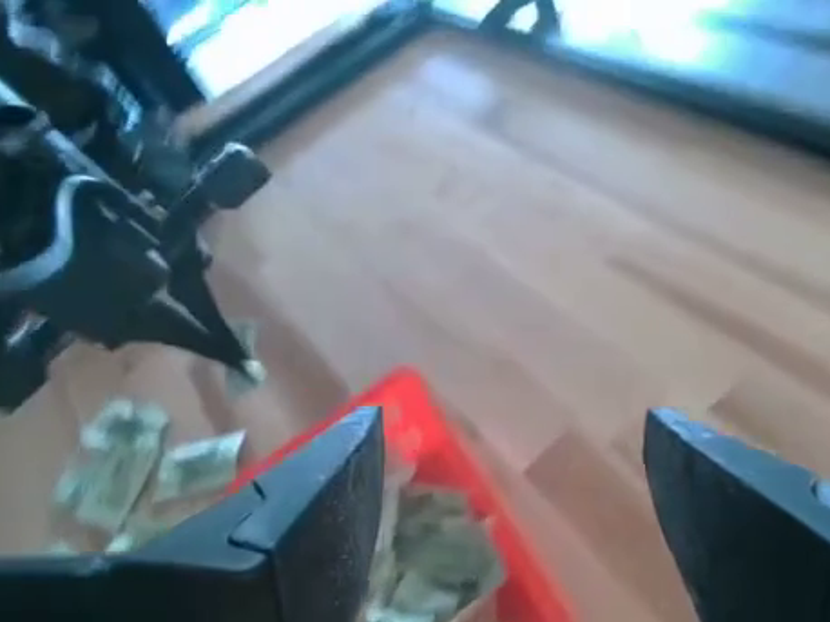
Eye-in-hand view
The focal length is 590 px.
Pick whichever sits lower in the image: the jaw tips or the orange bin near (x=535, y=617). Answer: In the image, the orange bin near (x=535, y=617) appears lower than the jaw tips.
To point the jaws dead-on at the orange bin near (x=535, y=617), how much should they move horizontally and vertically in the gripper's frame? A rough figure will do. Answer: It needs 2 centimetres right and 16 centimetres down.
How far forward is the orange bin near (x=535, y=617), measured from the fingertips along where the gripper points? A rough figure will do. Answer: 11 centimetres ahead.
